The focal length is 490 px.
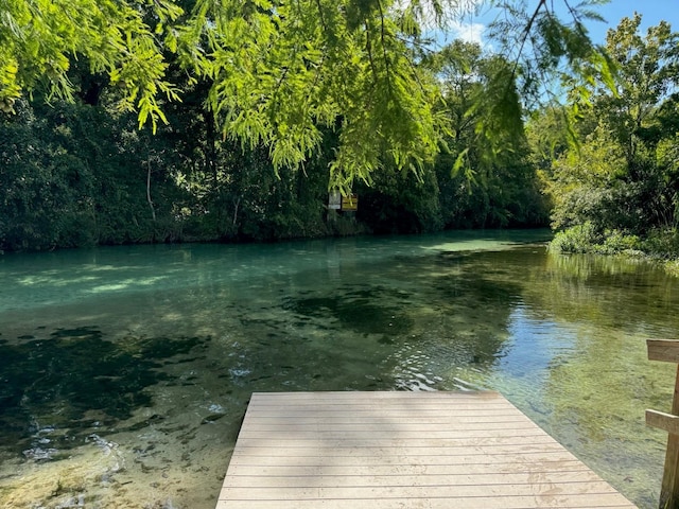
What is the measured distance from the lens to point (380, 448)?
3371mm

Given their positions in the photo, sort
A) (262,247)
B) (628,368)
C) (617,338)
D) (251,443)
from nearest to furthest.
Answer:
1. (251,443)
2. (628,368)
3. (617,338)
4. (262,247)

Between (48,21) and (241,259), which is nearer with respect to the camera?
(48,21)

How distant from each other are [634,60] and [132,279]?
711 inches

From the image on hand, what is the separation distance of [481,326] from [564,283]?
5497mm

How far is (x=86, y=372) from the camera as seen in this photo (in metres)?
5.93

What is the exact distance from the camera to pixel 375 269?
15047mm

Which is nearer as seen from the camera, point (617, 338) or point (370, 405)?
point (370, 405)

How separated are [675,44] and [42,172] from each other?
22.7m

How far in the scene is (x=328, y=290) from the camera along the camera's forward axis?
11602mm

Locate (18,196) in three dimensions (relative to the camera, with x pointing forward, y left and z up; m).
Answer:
(17.91, 11.78, 2.12)

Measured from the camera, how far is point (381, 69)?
9.39 ft

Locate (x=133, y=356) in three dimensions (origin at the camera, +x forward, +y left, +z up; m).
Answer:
(6.54, 2.76, -1.37)

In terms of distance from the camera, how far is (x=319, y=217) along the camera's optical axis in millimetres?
26906

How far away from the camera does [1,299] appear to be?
10086 mm

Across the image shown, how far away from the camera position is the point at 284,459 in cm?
320

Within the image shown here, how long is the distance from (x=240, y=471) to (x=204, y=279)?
10383 millimetres

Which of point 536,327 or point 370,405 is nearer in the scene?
point 370,405

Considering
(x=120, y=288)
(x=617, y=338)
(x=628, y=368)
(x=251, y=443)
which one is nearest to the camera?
(x=251, y=443)

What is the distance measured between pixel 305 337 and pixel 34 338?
4.03 metres

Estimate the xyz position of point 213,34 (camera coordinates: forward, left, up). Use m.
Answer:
(3.40, 0.88, 1.54)

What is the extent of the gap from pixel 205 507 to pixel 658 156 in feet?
61.2

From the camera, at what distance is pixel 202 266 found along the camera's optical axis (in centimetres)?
1545
